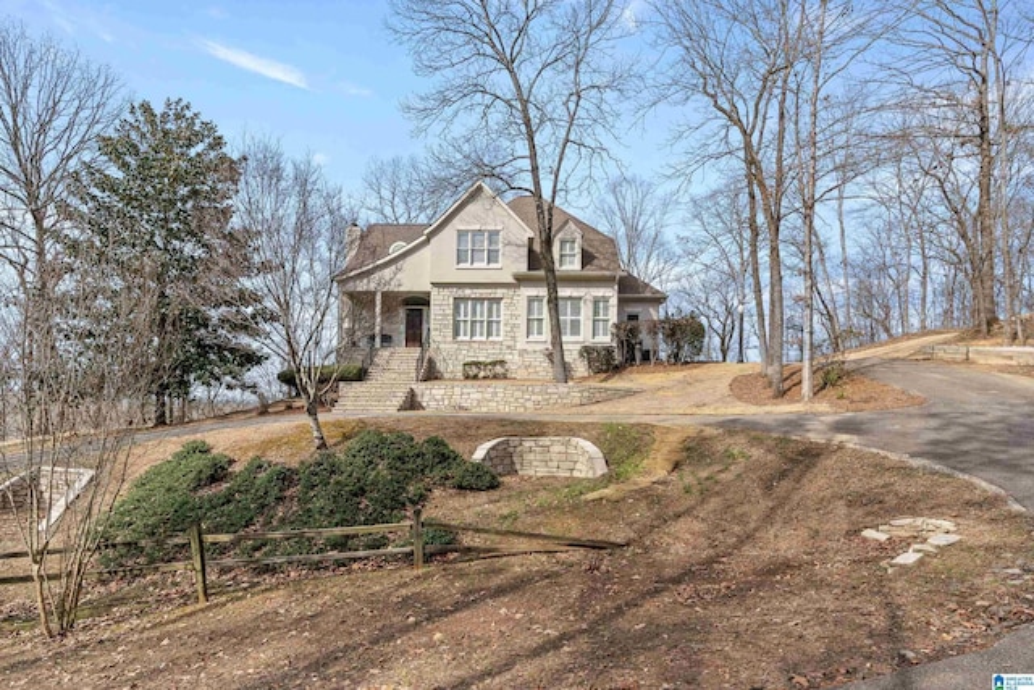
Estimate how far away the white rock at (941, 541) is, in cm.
605.5
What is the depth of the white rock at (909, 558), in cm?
566.0
